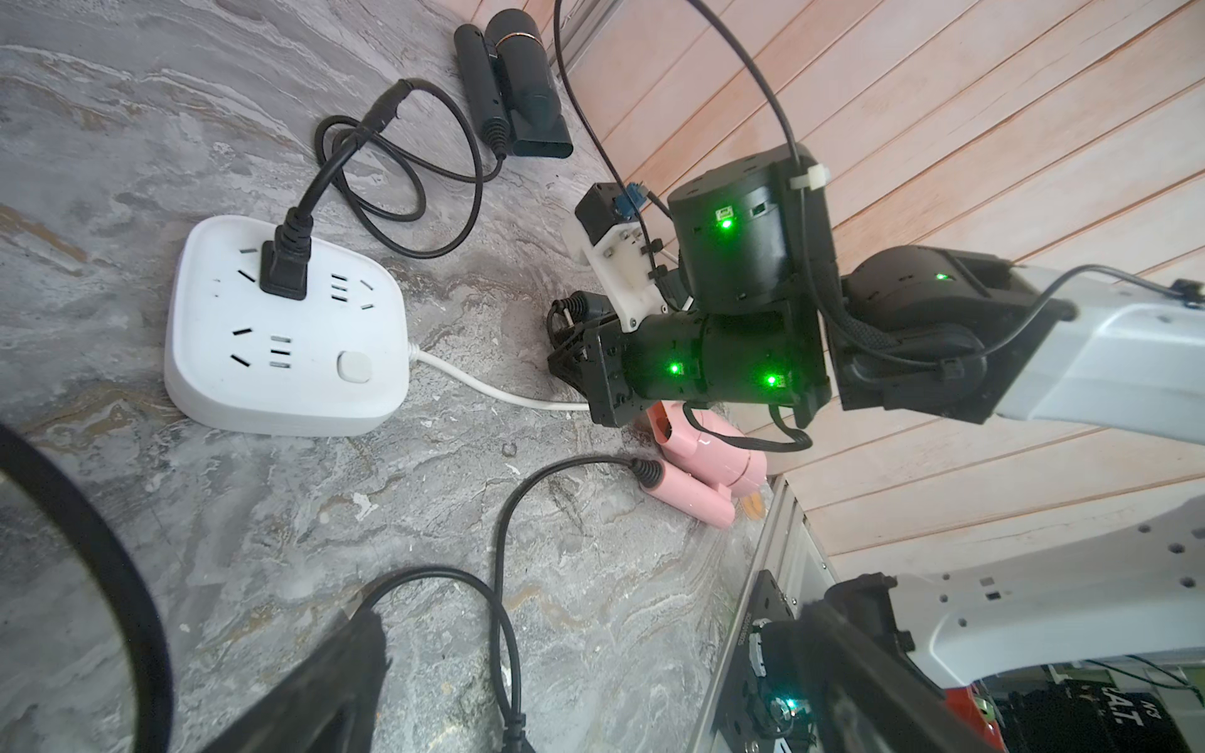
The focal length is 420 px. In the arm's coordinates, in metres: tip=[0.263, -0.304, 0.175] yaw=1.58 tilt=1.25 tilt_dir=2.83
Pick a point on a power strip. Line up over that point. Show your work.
Power strip: pixel (280, 338)
Spot straight below the gripper: (344, 677)
Offset right in the picture ≈ -0.080 m
Offset up in the picture ≈ 0.118 m
Picture right, in the arm's axes = (cos(yaw), sin(yaw)) = (cos(1.58), sin(1.58)) = (-0.009, 1.000)
Picture up, in the arm's axes = (-sin(yaw), cos(yaw)) = (-1.000, -0.009)
Move = offset right × picture right + offset up × picture up = -0.080 × (-0.009, 1.000) + 0.118 × (-1.000, -0.009) = (-0.117, -0.081) m
New position = tip + move = (0.263, -0.304) + (-0.117, -0.081) = (0.146, -0.385) m
Distance to move = √((-0.117)² + (-0.081)²) = 0.142 m
Lined up before the move (within 0.02 m)? 0.142 ≥ 0.02, so no
